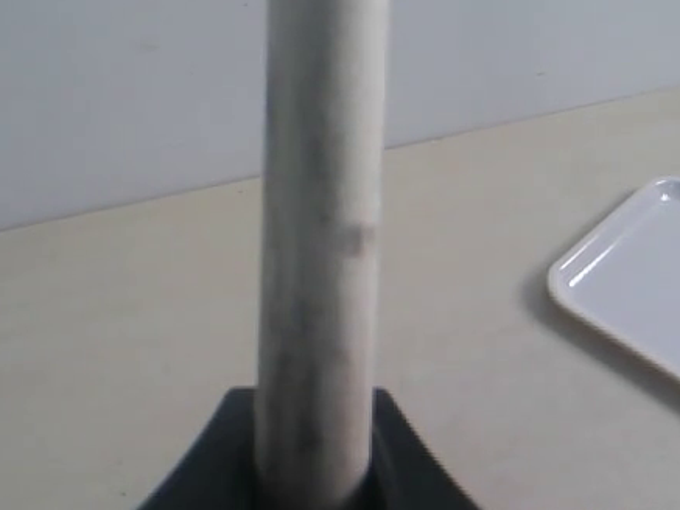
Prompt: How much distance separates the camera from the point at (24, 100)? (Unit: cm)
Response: around 48.9 cm

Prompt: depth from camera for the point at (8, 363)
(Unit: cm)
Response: around 46.3 cm

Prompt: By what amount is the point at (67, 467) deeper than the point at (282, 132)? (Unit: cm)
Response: around 33.7 cm

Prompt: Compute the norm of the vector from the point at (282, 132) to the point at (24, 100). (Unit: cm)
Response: around 46.4 cm

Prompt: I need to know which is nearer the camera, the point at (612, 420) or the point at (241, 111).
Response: the point at (612, 420)

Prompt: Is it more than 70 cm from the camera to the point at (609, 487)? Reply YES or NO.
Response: NO

